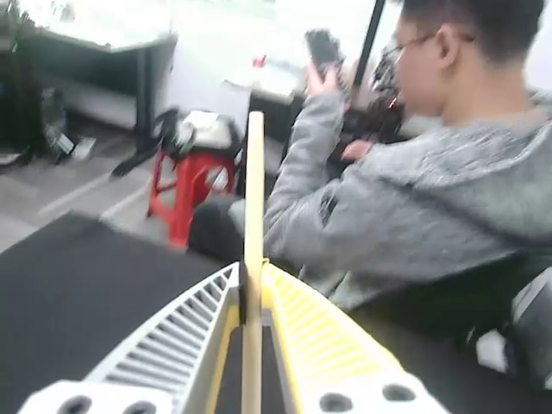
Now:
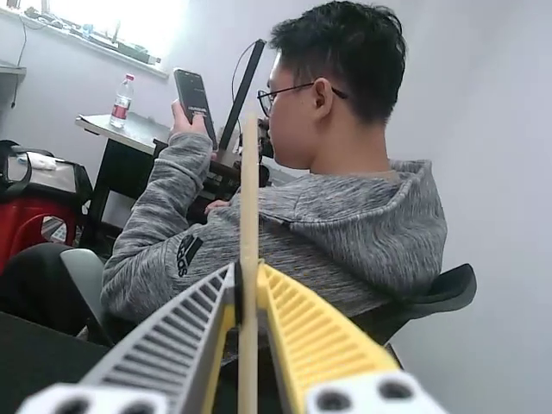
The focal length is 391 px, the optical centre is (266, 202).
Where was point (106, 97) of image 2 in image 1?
[244, 50]
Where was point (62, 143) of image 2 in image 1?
[213, 99]
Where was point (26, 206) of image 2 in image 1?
[194, 162]
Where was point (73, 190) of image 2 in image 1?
[228, 143]
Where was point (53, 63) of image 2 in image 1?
[197, 25]
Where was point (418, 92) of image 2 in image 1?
out of view
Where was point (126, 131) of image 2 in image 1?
[266, 83]
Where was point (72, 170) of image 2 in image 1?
[225, 125]
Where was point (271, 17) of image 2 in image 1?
out of view
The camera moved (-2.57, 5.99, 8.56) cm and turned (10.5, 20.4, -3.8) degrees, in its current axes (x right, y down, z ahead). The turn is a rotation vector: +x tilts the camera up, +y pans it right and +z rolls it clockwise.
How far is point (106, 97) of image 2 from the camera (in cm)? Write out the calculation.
Match in image 1: (244, 50)
Lens distortion: small
Without the rotation = (244, 50) rotated by (-10.5, -20.4, 3.8) degrees = (109, 114)
Shift in y = 114 − 97 = 17 px
Pixels from centre = 114 − 202 = -88 px
Depth = (focal length × move down − pixels from centre × move ahead) / shift = (391 × 5.99 − (-88) × 8.56) / 17 = (2342.09 − (-753.28)) / 17 = 3095.37 / 17 = 182.1 cm
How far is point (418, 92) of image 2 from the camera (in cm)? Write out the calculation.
Match in image 1: out of view, so can't triangulate
Depth by eye ≈ 177.3 cm
